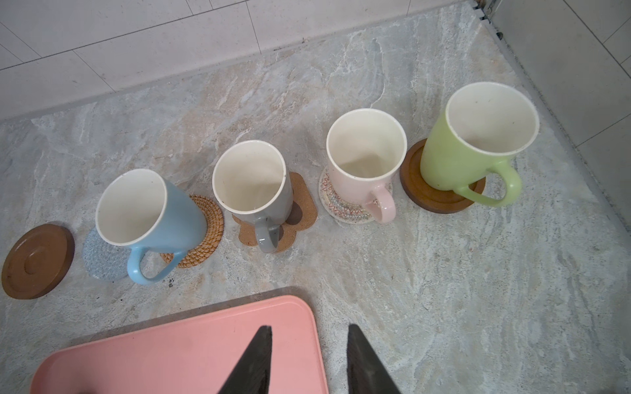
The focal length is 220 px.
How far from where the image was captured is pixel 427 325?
269 millimetres

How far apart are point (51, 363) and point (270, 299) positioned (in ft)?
1.051

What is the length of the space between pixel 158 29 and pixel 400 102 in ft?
1.450

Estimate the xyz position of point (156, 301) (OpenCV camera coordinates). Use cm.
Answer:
(-21.6, 12.4, 32.0)

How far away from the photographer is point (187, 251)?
319 millimetres

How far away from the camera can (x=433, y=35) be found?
40.4cm

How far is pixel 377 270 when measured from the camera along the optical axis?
11.64 inches

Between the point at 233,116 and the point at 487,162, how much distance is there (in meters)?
0.382

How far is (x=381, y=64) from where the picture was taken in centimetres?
39.8

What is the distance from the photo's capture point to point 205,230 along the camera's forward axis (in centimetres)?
33.4

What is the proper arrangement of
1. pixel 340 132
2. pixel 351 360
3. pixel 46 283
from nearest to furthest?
pixel 351 360 → pixel 340 132 → pixel 46 283

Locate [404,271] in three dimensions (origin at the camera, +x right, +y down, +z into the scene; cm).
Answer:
(13.0, 7.7, 29.1)

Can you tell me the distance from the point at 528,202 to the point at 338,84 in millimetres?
330

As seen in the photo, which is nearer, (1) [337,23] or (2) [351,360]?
(2) [351,360]

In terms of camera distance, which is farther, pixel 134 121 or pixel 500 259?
pixel 134 121

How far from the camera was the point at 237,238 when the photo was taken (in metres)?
0.333

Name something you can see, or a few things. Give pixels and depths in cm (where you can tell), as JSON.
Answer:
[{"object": "grey mug", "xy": [253, 183]}, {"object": "green mug", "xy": [475, 143]}, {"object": "light blue mug", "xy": [146, 207], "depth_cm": 28.6}, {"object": "cream woven coaster", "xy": [344, 211], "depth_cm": 31.8}, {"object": "paw coaster", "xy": [300, 211], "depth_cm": 32.7}, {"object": "rattan coaster", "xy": [211, 232], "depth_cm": 33.5}]

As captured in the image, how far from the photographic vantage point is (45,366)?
30.0 centimetres
